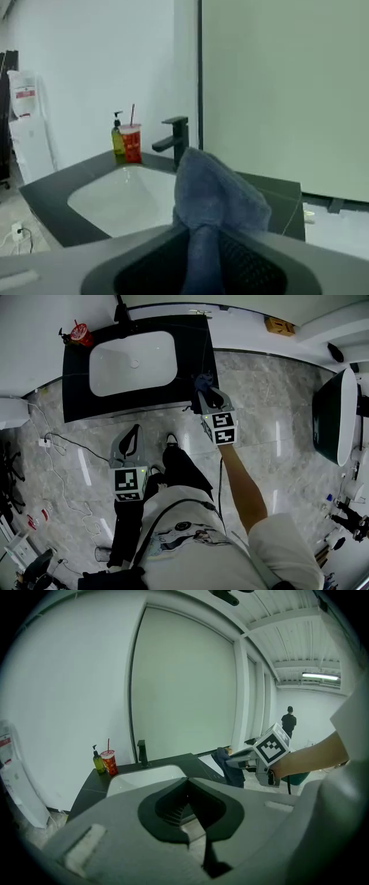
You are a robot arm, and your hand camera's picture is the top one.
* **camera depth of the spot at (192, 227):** 4 inches
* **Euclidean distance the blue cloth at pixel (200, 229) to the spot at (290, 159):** 29 inches
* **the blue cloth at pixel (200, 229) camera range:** 4 inches
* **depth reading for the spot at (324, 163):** 24 inches
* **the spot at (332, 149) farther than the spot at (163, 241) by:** 19 inches
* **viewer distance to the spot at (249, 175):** 20 inches
